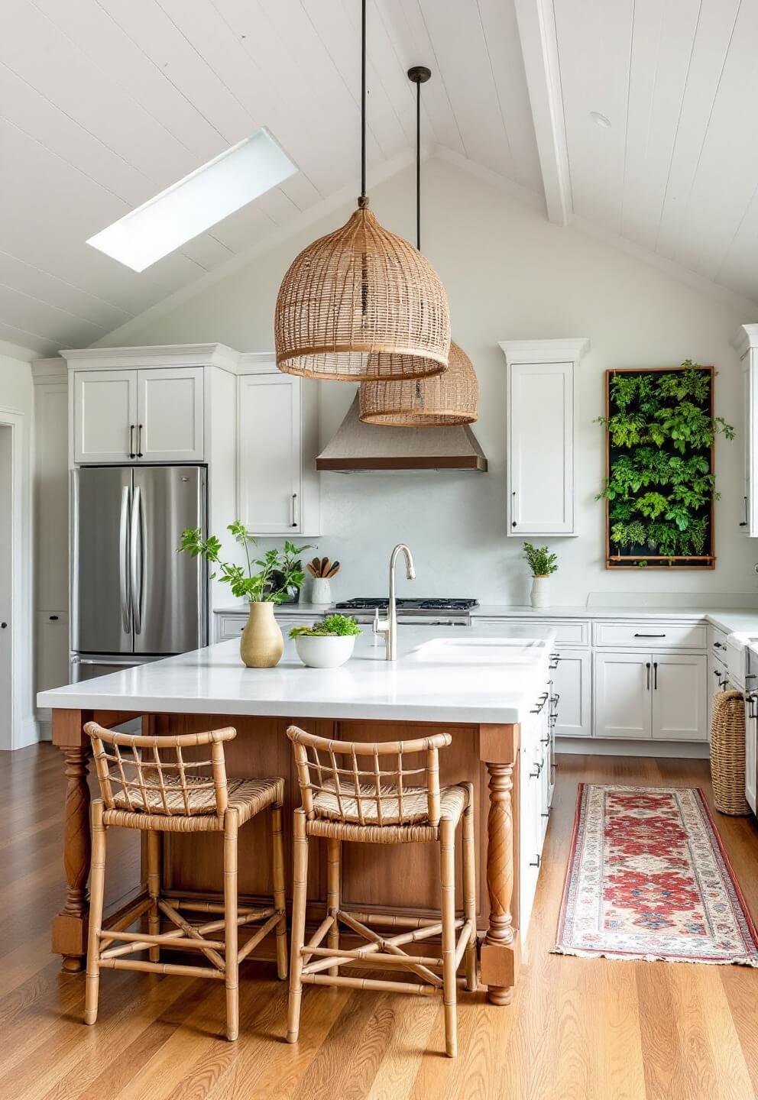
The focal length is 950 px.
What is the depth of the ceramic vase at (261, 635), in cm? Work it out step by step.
Edge pixels: (261, 601), (261, 669)
Real size ≈ 23.8 cm
Apparent size = 669 - 601 = 68 px
Distance from the camera = focal length × real size / apparent size = 950 × 23.8 / 68 = 332.5 cm
